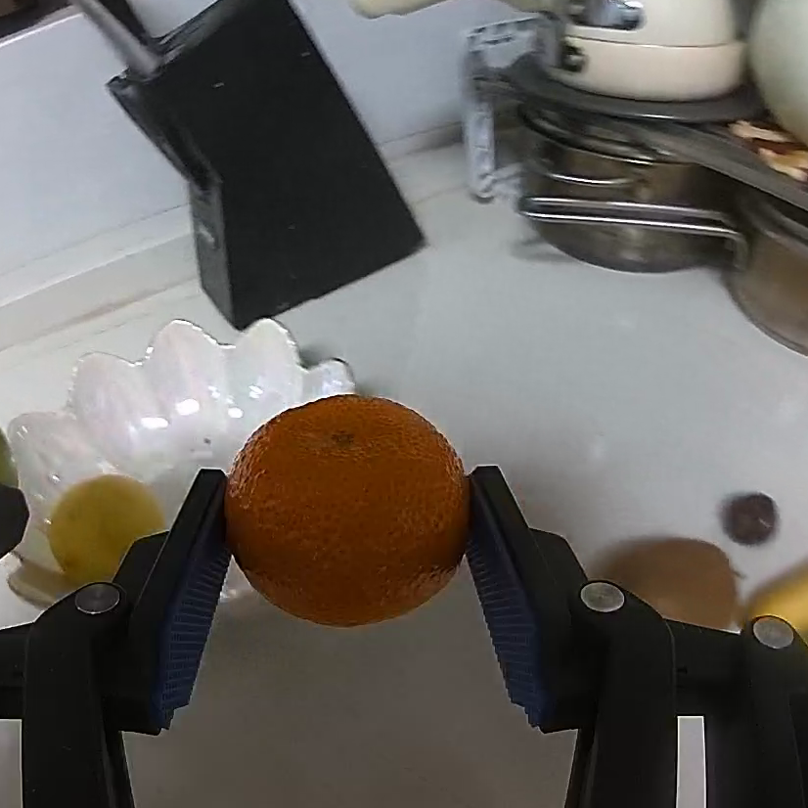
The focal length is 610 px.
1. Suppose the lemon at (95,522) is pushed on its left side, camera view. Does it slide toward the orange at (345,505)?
yes
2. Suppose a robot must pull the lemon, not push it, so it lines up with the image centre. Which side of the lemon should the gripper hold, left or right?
right
